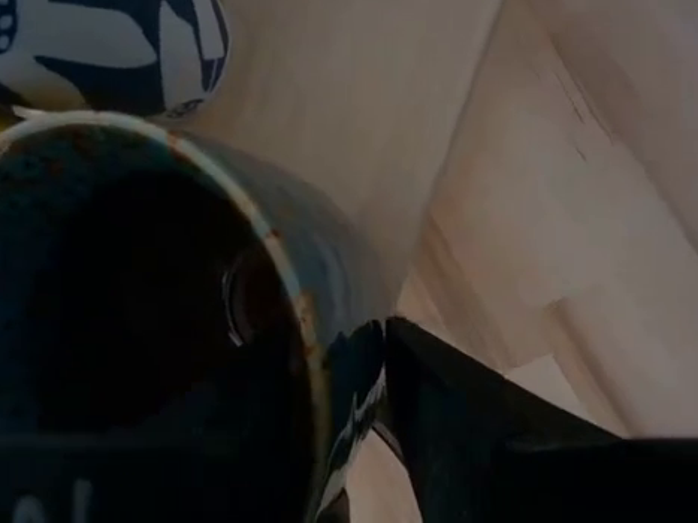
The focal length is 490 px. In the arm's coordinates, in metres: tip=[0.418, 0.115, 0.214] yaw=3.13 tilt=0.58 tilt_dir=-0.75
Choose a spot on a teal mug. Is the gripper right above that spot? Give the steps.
Teal mug: pixel (135, 256)
Going straight down, the gripper lands at: (469, 296)
Offset right in the picture ≈ -0.076 m
Offset up in the picture ≈ 0.021 m
Picture right, in the arm's axes = (cos(yaw), sin(yaw)) = (cos(3.13), sin(3.13)) = (-1.000, 0.012)
Picture up, in the arm's axes = (-sin(yaw), cos(yaw)) = (-0.012, -1.000)
Move = offset right · picture right + offset up · picture up = -0.076 · (-1.000, 0.012) + 0.021 · (-0.012, -1.000) = (0.076, -0.022) m
Target = tip + move = (0.418, 0.115) + (0.076, -0.022) = (0.494, 0.093) m
Distance to move = √(0.076² + (-0.022)²) = 0.079 m
Lined up (within 0.02 m)? 0.079 ≥ 0.02, so no
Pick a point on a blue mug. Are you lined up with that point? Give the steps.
Blue mug: pixel (48, 47)
Going straight down, the gripper lands at: (469, 296)
Offset right in the picture ≈ -0.074 m
Offset up in the picture ≈ 0.074 m
Picture right, in the arm's axes = (cos(yaw), sin(yaw)) = (cos(3.13), sin(3.13)) = (-1.000, 0.012)
Picture up, in the arm's axes = (-sin(yaw), cos(yaw)) = (-0.012, -1.000)
Move = offset right · picture right + offset up · picture up = -0.074 · (-1.000, 0.012) + 0.074 · (-0.012, -1.000) = (0.073, -0.075) m
Target = tip + move = (0.418, 0.115) + (0.073, -0.075) = (0.491, 0.040) m
Distance to move = √(0.073² + (-0.075)²) = 0.105 m
Lined up (within 0.02 m)? 0.105 ≥ 0.02, so no
